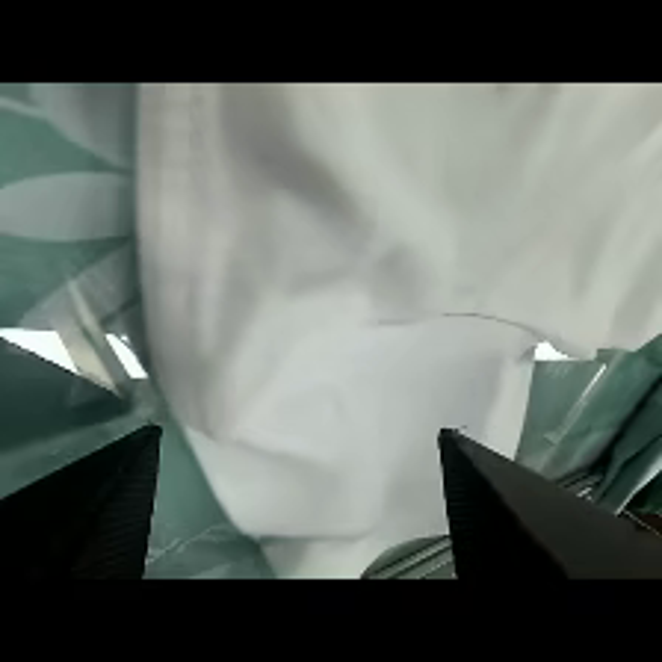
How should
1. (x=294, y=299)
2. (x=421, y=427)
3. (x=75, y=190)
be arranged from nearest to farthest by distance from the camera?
(x=75, y=190), (x=294, y=299), (x=421, y=427)

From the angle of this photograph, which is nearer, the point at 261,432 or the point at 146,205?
the point at 146,205

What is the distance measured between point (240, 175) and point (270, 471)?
118 millimetres

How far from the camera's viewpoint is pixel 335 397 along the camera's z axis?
24.5cm

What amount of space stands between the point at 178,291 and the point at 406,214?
79 millimetres

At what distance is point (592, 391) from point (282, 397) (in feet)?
1.099

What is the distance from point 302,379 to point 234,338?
0.043 metres

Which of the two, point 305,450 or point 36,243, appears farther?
point 305,450

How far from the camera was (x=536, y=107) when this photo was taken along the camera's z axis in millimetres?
228

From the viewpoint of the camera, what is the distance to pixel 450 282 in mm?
250

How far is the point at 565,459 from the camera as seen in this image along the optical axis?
1.798ft

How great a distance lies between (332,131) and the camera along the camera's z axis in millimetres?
168

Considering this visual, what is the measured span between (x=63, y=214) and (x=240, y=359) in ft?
0.226

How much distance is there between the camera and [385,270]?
21.7 centimetres

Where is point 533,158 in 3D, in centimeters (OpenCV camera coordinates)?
(7.8, -6.4, 24.5)

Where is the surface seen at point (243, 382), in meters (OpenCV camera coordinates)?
(-0.018, 0.011, 0.201)

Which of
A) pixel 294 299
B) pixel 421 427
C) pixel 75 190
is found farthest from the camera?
pixel 421 427

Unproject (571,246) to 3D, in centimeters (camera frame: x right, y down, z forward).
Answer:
(11.6, -4.2, 31.4)

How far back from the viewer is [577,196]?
0.948 ft

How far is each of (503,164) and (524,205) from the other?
32mm

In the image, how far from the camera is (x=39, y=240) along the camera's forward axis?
0.139 metres

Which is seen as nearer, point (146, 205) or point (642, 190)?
point (146, 205)

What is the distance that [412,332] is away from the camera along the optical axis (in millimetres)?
258
